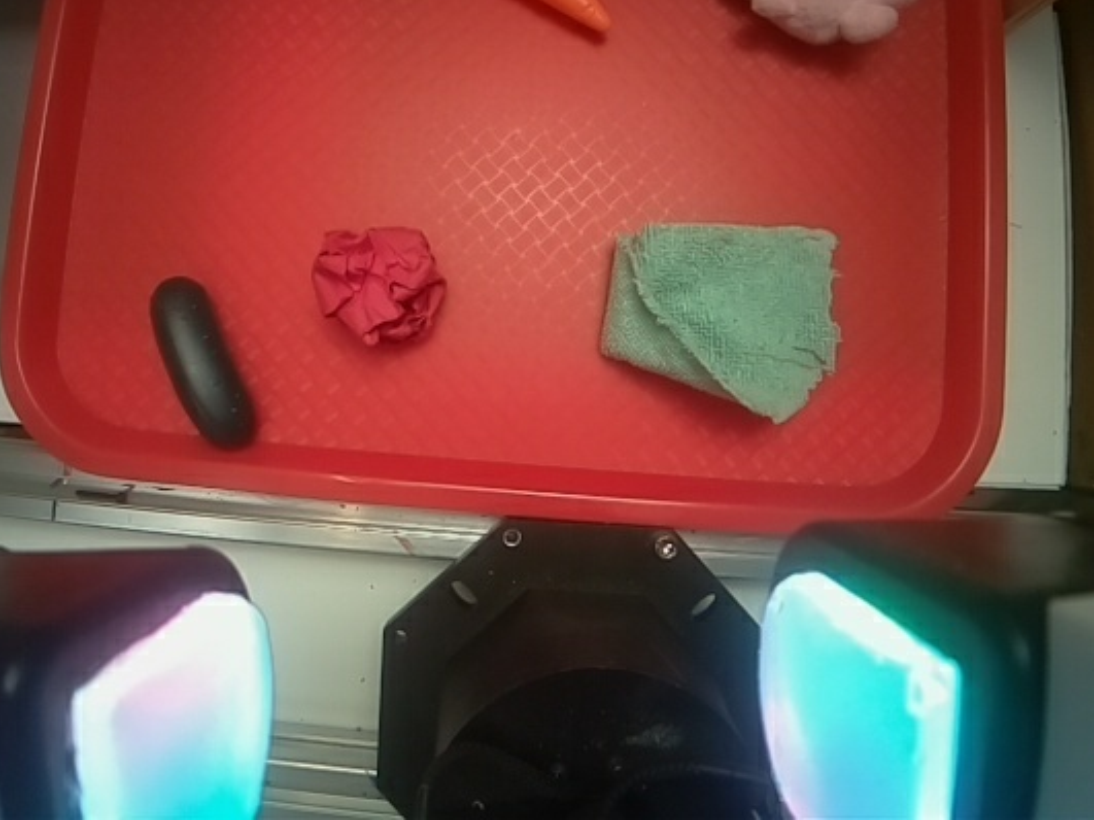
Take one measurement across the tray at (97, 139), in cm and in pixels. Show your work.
True span ≈ 42.6 cm
Opposite edges: (19, 182), (1002, 182)
Apparent span = 1002 - 19 = 983 px
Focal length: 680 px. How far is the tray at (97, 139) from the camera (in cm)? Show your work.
Distance = focal length · true span / apparent span = 680 · 42.6 / 983 = 29.5 cm
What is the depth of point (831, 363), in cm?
27.7
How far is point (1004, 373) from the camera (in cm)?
27.4
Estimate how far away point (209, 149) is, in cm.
29.6
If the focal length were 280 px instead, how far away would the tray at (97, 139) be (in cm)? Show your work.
Distance = focal length · true span / apparent span = 280 · 42.6 / 983 = 12.1 cm
